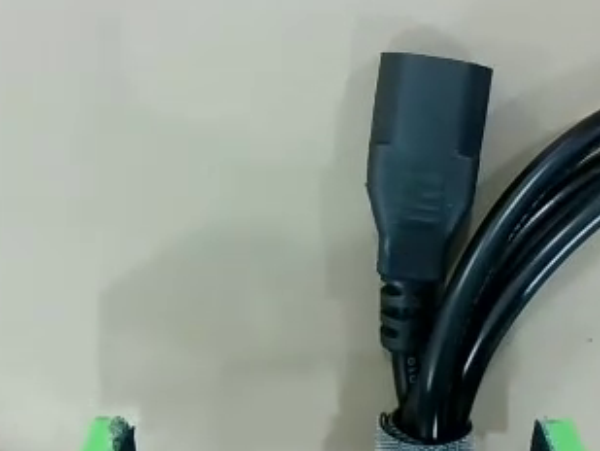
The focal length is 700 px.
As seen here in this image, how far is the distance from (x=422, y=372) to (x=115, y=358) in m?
0.070

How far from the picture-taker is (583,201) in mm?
135

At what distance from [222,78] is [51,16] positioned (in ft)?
0.134

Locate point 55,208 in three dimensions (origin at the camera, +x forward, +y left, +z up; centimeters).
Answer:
(15.2, 5.5, 0.4)

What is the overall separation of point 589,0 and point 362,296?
0.081m

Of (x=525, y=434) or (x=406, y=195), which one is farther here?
(x=525, y=434)

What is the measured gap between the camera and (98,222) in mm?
152

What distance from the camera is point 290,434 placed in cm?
16.0

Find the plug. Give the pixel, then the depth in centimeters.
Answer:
(428, 160), 13.3 centimeters

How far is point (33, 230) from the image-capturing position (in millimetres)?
153

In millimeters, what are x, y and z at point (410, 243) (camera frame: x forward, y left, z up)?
(137, -22, -4)

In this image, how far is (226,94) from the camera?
14.5 cm

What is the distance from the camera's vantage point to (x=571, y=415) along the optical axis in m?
0.157

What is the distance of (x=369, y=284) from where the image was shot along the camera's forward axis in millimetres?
152

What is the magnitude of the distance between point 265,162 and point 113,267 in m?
0.041

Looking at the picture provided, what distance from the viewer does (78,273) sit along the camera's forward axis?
0.154 metres
